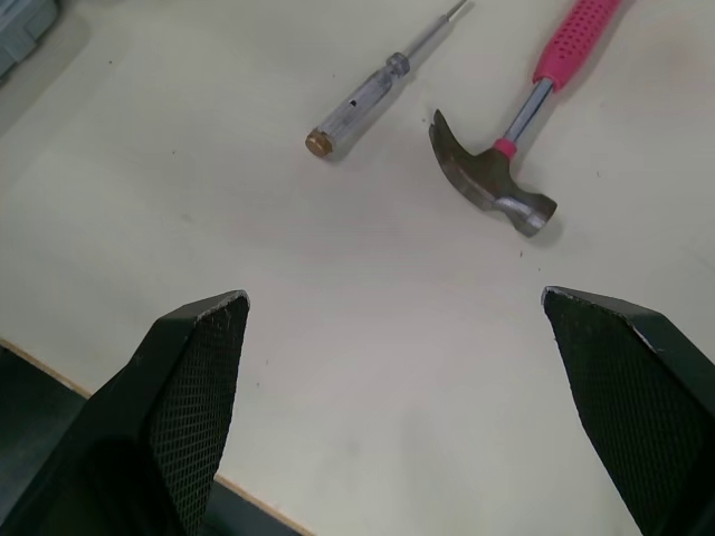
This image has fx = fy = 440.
Between the spot at pixel [365, 491] and the spot at pixel [616, 29], which is nearer the lens? Answer in a sentence. Answer: The nearer to the camera, of the spot at pixel [616, 29] and the spot at pixel [365, 491], is the spot at pixel [365, 491].
The spot at pixel [79, 60] is less than 9.5cm from camera, true? Answer: No
Please report the distance between the lens and the hammer near [493, 184]. Answer in a sentence. Answer: The photo places the hammer near [493, 184] at a depth of 20.5cm.
Tell me the distance from the viewpoint to the spot at pixel [289, 471]. Answer in a sentence. Answer: The spot at pixel [289, 471] appears at a camera distance of 17.6cm.
Am I right that the spot at pixel [440, 158] is closer to the camera than the spot at pixel [103, 359], or not? Answer: No
